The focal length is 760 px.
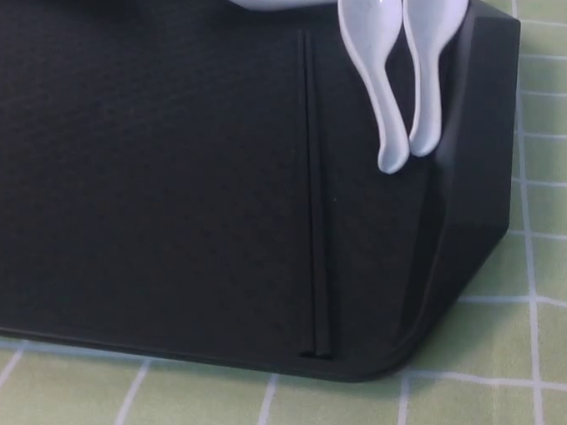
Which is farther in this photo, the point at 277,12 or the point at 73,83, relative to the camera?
the point at 277,12

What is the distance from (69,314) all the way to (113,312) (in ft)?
0.054

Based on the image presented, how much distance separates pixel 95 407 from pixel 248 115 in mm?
176

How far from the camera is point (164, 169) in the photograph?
0.370 m

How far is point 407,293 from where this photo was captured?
11.73 inches

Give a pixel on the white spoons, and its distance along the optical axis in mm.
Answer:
[377, 74], 398 mm

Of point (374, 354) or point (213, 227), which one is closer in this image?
point (374, 354)

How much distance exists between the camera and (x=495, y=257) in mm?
313

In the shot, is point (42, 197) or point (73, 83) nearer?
point (42, 197)

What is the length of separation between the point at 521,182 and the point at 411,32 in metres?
0.120

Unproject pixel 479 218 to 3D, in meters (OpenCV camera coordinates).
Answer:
(0.076, 0.002, 0.289)

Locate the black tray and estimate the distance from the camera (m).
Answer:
[93,158], 0.380 m

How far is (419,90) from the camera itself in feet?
1.251

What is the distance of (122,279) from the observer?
0.319m

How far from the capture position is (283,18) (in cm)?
47.4

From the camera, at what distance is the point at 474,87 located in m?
0.356

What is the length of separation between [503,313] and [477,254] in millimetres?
29

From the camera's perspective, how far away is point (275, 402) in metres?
0.270

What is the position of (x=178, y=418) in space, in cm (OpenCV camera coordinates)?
(-3.6, 7.1, 26.9)
